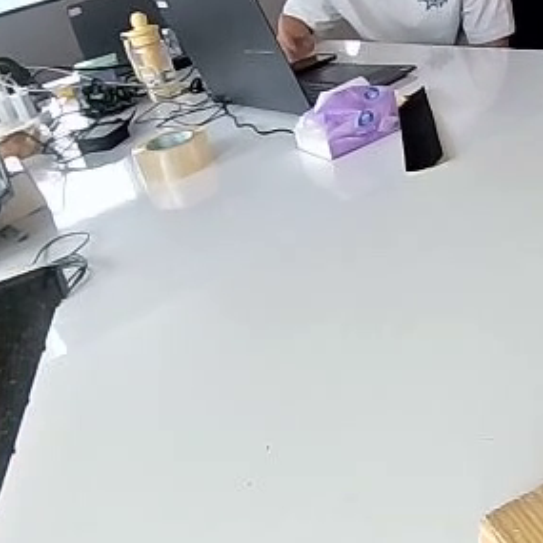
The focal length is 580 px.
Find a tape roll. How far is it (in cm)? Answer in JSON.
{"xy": [172, 155], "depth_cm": 83.5}
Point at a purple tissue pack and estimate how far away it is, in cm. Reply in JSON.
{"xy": [353, 115], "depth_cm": 73.7}
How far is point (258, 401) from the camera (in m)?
0.416
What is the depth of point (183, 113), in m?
1.159
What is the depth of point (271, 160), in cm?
81.9
